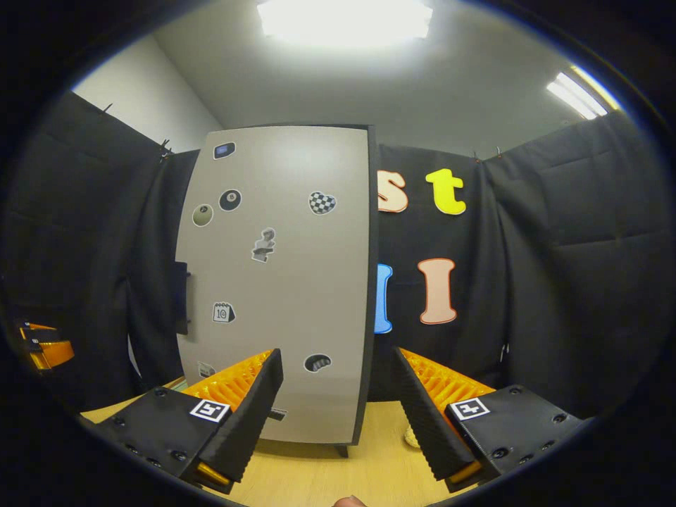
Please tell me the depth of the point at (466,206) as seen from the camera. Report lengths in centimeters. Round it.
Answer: Roughly 89 cm.
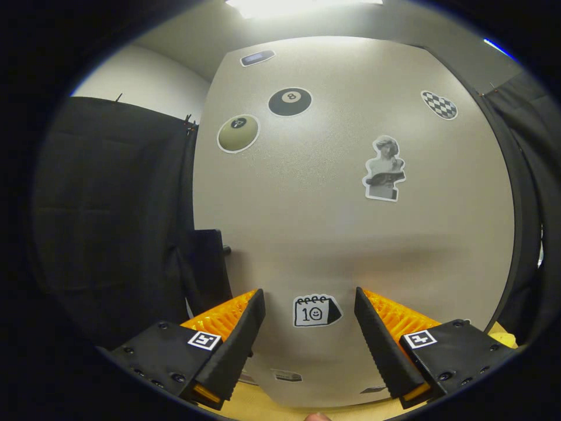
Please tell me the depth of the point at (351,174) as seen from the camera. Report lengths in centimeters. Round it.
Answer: Roughly 16 cm.
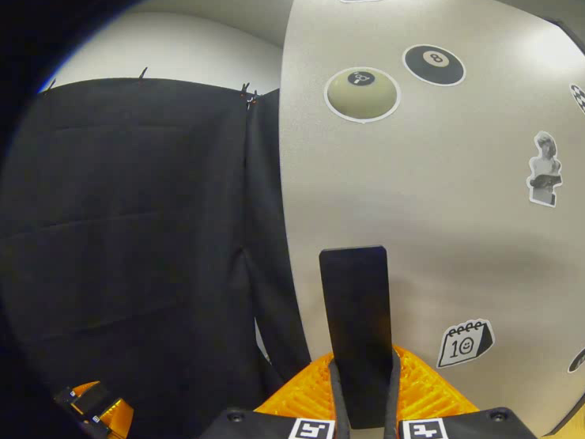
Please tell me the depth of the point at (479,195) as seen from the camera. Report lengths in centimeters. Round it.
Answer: Roughly 13 cm.
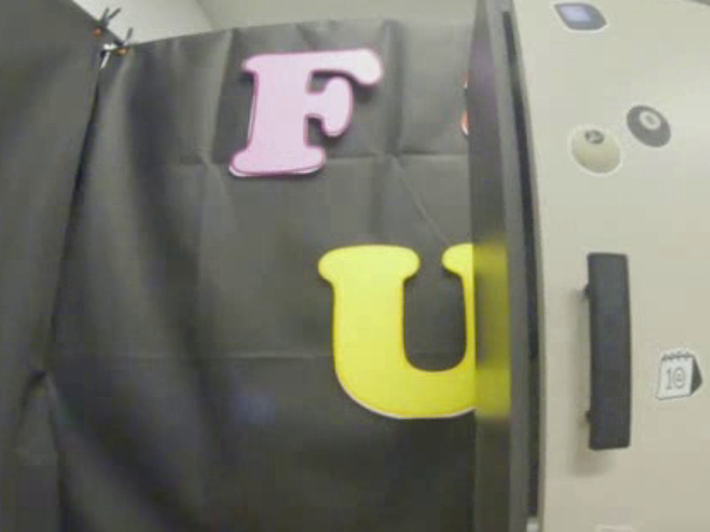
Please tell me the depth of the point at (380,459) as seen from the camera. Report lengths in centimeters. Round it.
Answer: Roughly 83 cm.
